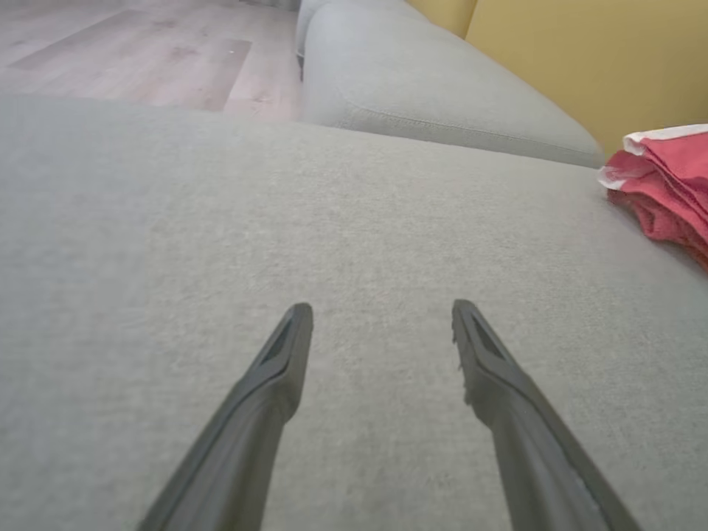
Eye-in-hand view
Q1. From this vantage point, how far off is the spot at pixel (259, 276)?
A1. 0.189 metres

Q2. How far apart, point to point, are the mustard-yellow back cushion @ (609, 58) and the spot at pixel (259, 276)?
A2. 0.935 metres

Q3. For this image, is the spot at pixel (57, 329) less than 0.4 metres away from the camera?
A3. Yes

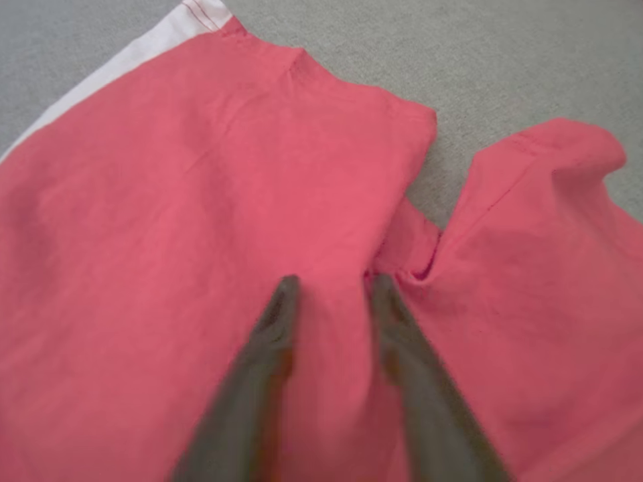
Q4. From this vantage point, how far off is the spot at pixel (585, 73)?
A4. 0.206 metres

Q5. How far apart, point to point, are the spot at pixel (442, 156) and the spot at pixel (508, 45)?
A5. 0.115 metres

Q6. For this image, is the spot at pixel (379, 74) less than 0.1 metres away from the camera?
A6. No

